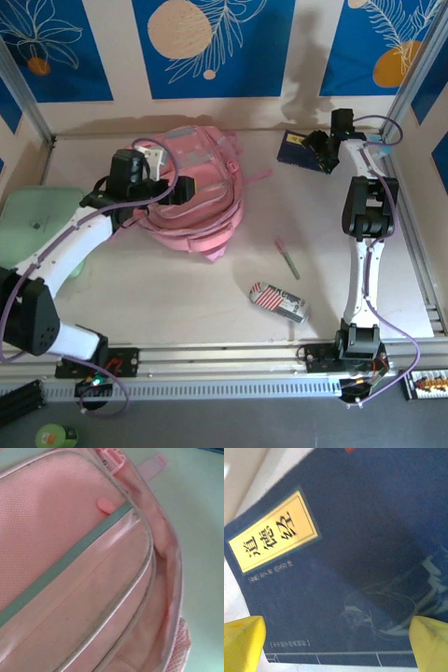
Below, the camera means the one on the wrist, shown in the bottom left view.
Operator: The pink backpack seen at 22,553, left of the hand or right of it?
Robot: Left
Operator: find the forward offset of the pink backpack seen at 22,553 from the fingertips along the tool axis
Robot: 5 in
